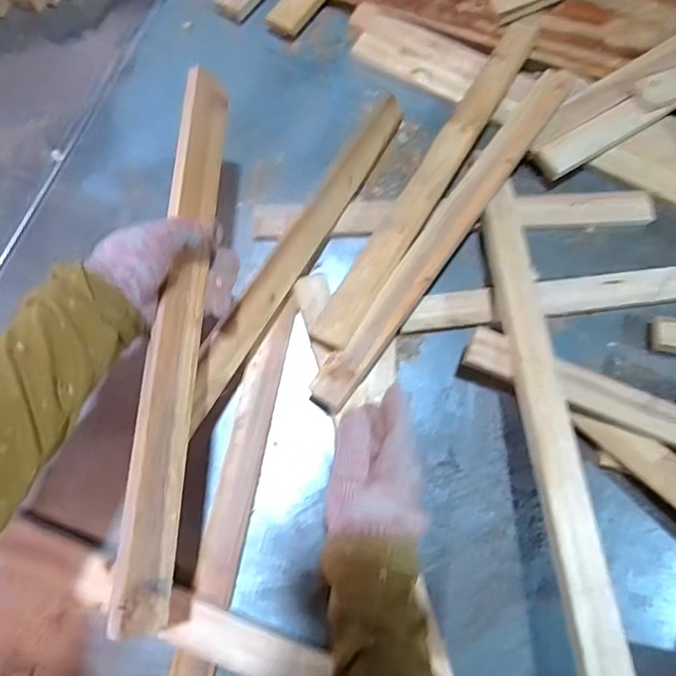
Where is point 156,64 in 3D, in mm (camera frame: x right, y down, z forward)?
(-235, -355, 630)

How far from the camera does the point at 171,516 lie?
1.216 feet

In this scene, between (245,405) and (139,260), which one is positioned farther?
(245,405)

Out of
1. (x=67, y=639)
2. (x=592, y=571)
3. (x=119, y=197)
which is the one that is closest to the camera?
(x=592, y=571)

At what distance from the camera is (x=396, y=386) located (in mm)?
543

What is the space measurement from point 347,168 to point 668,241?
417mm

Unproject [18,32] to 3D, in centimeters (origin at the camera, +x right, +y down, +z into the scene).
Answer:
(-42.0, -40.1, 63.8)

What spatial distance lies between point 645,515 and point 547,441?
0.603ft

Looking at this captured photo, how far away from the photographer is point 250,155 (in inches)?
23.71

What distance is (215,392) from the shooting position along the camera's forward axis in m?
0.473

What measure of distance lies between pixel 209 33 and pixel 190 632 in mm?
694

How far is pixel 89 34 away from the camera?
2.150 feet

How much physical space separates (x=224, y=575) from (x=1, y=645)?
8.51 inches

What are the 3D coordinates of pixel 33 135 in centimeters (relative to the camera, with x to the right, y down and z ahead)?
(-37.3, -24.9, 59.5)

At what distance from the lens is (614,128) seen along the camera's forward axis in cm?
60.3

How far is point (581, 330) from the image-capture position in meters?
0.570

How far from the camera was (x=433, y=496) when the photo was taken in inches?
20.26

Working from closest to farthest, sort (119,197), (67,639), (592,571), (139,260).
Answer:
(139,260) → (592,571) → (67,639) → (119,197)

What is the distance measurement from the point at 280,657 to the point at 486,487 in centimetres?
25.9

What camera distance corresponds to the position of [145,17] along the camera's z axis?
656mm

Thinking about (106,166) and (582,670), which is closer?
(582,670)

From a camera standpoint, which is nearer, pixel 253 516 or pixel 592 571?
pixel 592 571

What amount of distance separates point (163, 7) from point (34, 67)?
186 mm
